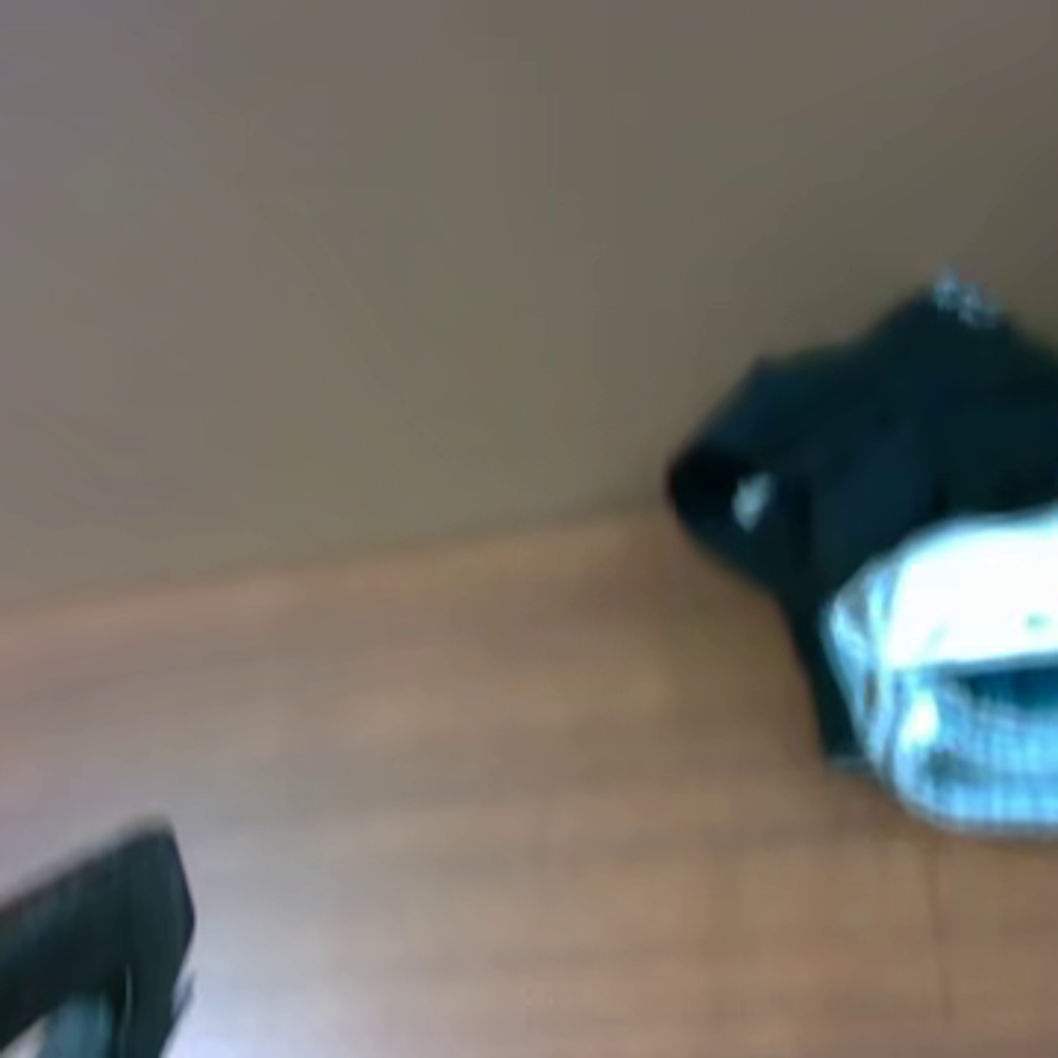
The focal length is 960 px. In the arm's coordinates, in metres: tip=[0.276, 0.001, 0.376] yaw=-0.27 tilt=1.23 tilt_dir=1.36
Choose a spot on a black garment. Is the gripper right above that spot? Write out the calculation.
Black garment: pixel (894, 442)
Going straight down, the gripper lands: below the image
Offset right in the image ≈ 0.071 m
Offset up in the image ≈ 0.328 m
Image right, in the arm's axes = (cos(yaw), sin(yaw)) = (cos(-0.27), sin(-0.27)) = (0.964, -0.267)
Image up, in the arm's axes = (-sin(yaw), cos(yaw)) = (0.267, 0.964)
Move = offset right × image right + offset up × image up = 0.071 × (0.964, -0.267) + 0.328 × (0.267, 0.964) = (0.156, 0.297) m
New position = tip + move = (0.276, 0.001) + (0.156, 0.297) = (0.432, 0.298) m
Distance to move = √(0.156² + 0.297²) = 0.335 m
Lined up (within 0.02 m)? 0.335 ≥ 0.02, so no
